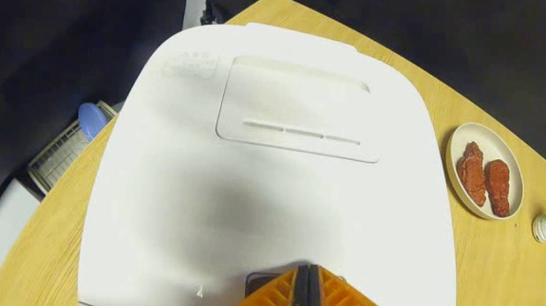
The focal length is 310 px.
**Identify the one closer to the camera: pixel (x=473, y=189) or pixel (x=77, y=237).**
pixel (x=77, y=237)

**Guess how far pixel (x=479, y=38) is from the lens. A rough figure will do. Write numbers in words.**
fifty-one centimetres

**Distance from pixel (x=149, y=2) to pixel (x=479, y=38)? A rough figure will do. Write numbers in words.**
eighty-five centimetres

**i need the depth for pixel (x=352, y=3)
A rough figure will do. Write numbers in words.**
sixty-four centimetres

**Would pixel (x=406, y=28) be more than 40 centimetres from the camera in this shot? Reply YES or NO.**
YES

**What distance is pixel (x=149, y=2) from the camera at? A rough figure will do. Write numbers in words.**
seventy-one centimetres

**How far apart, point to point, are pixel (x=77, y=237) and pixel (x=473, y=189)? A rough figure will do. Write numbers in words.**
fifty-nine centimetres

